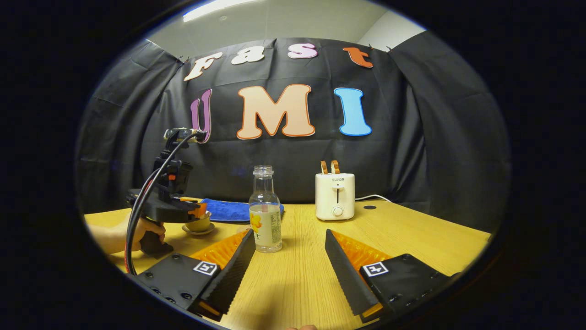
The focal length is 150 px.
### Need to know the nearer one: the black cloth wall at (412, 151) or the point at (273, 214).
point at (273, 214)

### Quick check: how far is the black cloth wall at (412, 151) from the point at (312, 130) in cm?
56.3

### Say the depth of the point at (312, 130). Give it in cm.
64.7

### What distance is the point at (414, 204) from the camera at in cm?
56.6

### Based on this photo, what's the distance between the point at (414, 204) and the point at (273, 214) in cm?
76.8

